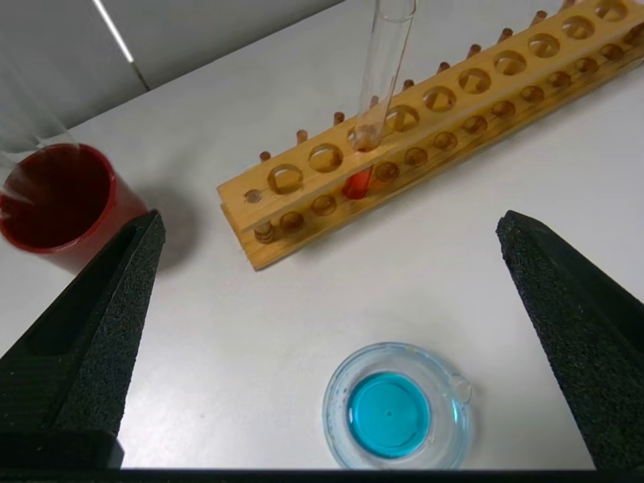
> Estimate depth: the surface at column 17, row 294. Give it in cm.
34.3 cm
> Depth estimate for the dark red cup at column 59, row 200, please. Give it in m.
0.312 m
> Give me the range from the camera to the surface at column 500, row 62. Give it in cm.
31.4 cm
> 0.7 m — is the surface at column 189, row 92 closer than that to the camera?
Yes
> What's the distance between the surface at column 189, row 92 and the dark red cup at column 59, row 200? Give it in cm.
16.5 cm
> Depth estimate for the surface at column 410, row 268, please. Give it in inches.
13.6 in
